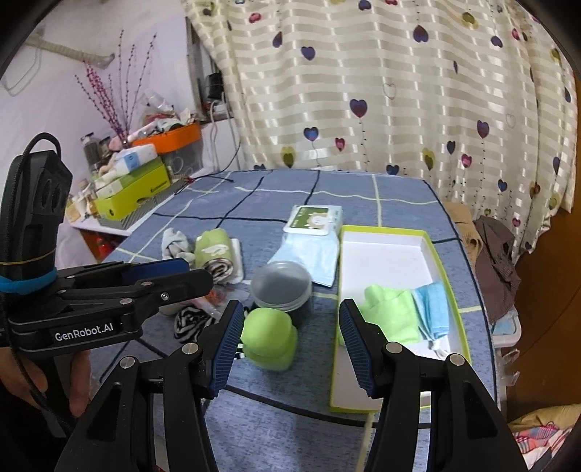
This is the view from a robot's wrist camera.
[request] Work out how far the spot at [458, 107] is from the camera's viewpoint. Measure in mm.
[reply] 437 mm
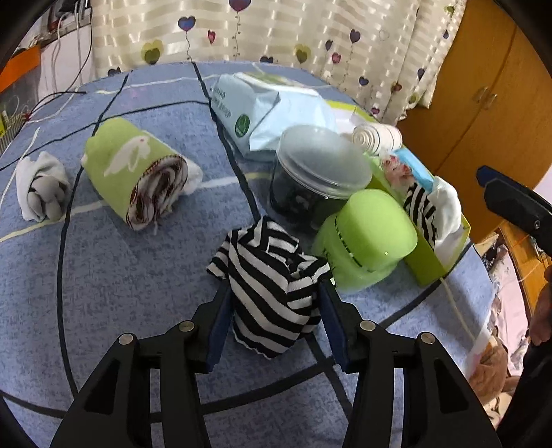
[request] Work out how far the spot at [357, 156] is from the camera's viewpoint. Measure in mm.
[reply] 147 mm
